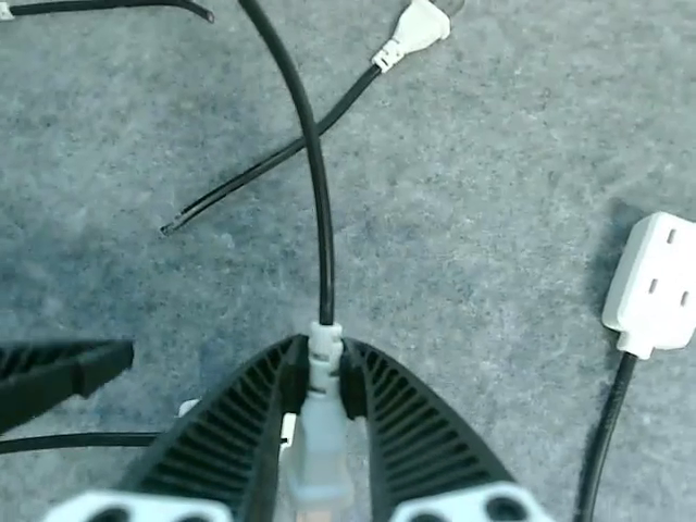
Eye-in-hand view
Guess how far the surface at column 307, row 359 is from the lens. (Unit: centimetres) 12.3 cm
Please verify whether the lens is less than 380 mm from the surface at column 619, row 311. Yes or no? Yes
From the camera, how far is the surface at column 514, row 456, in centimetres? 19.5 cm
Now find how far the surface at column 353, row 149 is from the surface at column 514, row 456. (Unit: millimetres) 150 mm
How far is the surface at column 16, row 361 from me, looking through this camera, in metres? 0.144 m
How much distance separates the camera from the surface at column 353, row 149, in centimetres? 23.2 cm
